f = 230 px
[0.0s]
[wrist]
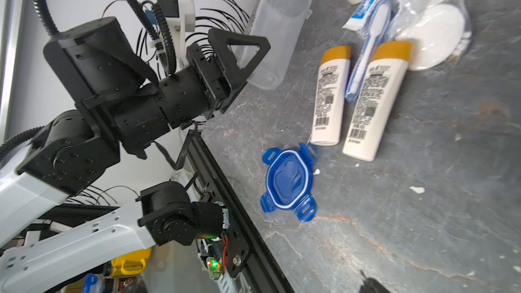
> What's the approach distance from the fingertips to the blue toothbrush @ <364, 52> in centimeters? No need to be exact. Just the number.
23
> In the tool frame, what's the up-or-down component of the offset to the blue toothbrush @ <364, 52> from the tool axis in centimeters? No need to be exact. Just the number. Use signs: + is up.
7
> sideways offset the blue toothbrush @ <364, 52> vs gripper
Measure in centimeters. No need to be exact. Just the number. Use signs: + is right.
13
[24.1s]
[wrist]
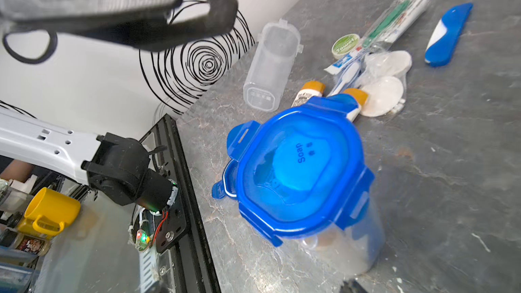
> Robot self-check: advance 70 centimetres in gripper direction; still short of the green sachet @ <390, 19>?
no
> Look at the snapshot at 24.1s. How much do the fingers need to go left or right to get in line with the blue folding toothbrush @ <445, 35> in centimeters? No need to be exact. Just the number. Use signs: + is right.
24
